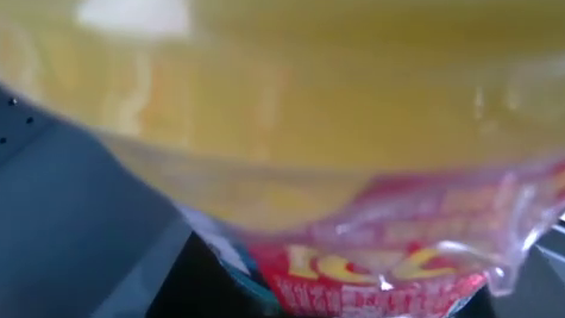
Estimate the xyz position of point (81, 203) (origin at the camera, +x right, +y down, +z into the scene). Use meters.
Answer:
(-0.142, 0.031, 0.288)

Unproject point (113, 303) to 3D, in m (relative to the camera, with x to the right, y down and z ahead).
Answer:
(-0.102, 0.087, 0.245)

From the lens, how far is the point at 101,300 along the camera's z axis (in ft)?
0.825

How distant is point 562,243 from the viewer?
371 mm

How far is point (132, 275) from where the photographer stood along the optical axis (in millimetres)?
255

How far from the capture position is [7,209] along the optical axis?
0.290 meters

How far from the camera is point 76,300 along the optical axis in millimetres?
255

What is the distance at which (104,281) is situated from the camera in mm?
258

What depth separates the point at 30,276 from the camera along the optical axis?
0.869 ft

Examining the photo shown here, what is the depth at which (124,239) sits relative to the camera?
0.271 meters

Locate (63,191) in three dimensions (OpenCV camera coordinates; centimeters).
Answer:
(-15.7, 2.3, 29.4)

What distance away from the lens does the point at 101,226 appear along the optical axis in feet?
0.911
